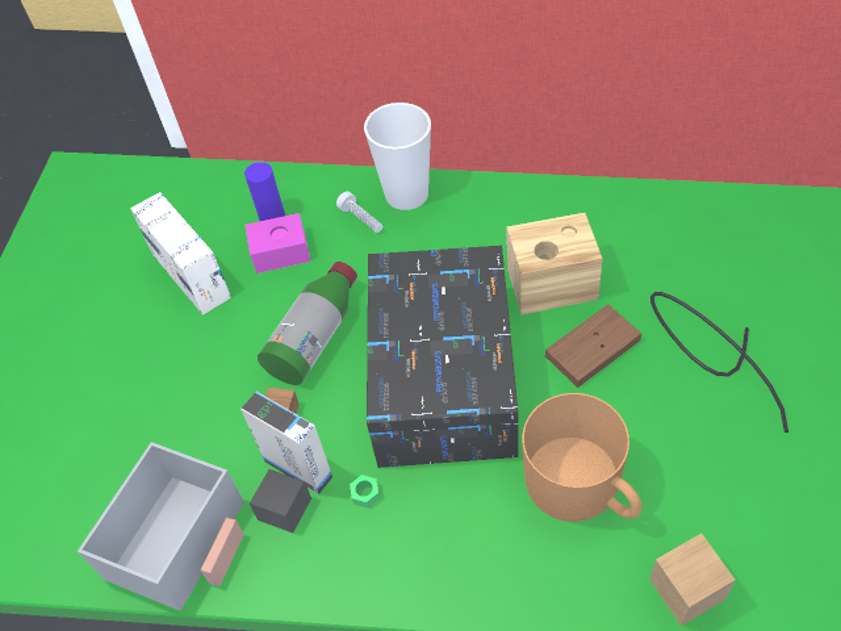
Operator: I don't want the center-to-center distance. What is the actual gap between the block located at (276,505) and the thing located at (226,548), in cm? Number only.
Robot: 1.8
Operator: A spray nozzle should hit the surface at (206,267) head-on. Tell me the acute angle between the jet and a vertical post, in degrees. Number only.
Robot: 90
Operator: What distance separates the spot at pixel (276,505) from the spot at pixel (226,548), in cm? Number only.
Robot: 5.8
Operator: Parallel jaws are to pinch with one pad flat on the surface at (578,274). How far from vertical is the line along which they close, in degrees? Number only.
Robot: 90
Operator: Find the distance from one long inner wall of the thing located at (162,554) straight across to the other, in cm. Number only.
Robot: 7.5
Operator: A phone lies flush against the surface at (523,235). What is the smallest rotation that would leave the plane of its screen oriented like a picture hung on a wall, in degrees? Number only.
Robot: 90
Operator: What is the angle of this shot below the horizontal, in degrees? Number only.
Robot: 54
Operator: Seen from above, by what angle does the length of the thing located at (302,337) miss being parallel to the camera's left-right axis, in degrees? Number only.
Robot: 64
